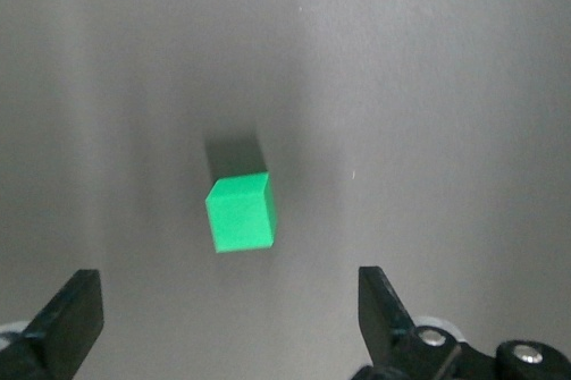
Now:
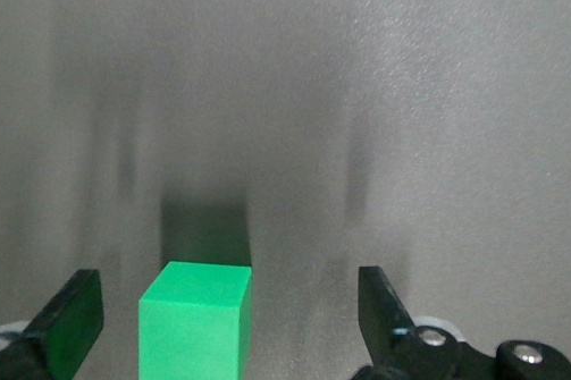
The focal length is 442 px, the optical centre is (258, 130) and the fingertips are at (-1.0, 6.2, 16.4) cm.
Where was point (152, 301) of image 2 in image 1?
[213, 199]
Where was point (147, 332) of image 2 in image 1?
[214, 217]
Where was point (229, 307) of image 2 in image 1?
[258, 193]
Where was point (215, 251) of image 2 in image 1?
[244, 166]
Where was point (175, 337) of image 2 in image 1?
[230, 216]
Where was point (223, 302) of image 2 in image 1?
[254, 190]
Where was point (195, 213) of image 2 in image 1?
[227, 145]
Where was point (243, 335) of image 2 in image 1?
[269, 207]
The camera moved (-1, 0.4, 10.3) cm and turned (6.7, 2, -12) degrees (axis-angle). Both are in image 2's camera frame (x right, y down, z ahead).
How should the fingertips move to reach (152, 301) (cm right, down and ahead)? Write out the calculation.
In image 1: (213, 199)
Lens distortion: small
Without the rotation = (213, 199) rotated by (-6.7, -2, 12) degrees = (177, 240)
Parallax in y = 240 - 301 = -61 px
Pixels from centre = 240 - 130 = 110 px
Depth = (focal length × move down - pixels from centre × move ahead) / parallax = (442 × 0.4 - 110 × 10.3) / (-61) = (176.8 - 1133) / (-61) = -956.2 / (-61) = 15.7 cm
Right of the camera = (x - centre x) × depth / focal length = (152 - 258) × 15.7 / 442 = -3.8 cm
Down from the camera = (y - centre y) × depth / focal length = (301 - 130) × 15.7 / 442 = 6.1 cm
From the fingertips = (right, down, depth) - fingertips = (-3.8, 6.1, 15.7) - (-1.0, 6.2, 16.4) = (-2.8, -0.1, -0.7) cm
If I closed now, would that point be between the fingertips? maybe
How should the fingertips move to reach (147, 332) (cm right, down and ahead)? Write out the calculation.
In image 1: (214, 217)
Lens distortion: small
Without the rotation = (214, 217) rotated by (-6.7, -2, 12) degrees = (174, 259)
Parallax in y = 259 - 332 = -73 px
Pixels from centre = 259 - 130 = 129 px
Depth = (focal length × move down - pixels from centre × move ahead) / parallax = (442 × 0.4 - 129 × 10.3) / (-73) = (176.8 - 1328.7) / (-73) = -1151.9 / (-73) = 15.8 cm
Right of the camera = (x - centre x) × depth / focal length = (147 - 258) × 15.8 / 442 = -4.0 cm
Down from the camera = (y - centre y) × depth / focal length = (332 - 130) × 15.8 / 442 = 7.2 cm
From the fingertips = (right, down, depth) - fingertips = (-4.0, 7.2, 15.8) - (-1.0, 6.2, 16.4) = (-3.0, 1.0, -0.6) cm
If I closed now, would that point be between the fingertips? maybe
